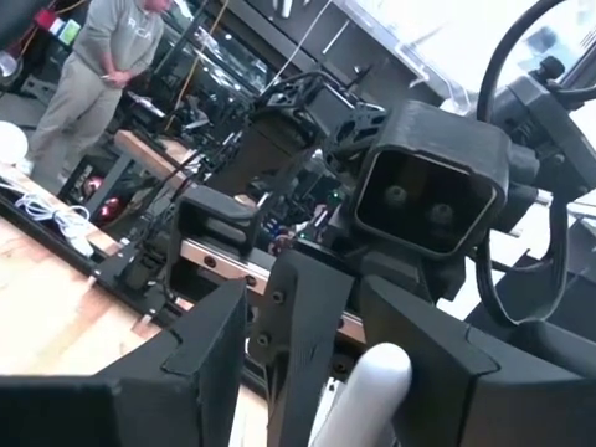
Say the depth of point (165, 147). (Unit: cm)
206.8
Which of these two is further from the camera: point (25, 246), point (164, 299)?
point (164, 299)
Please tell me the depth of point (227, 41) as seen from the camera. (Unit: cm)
412.8
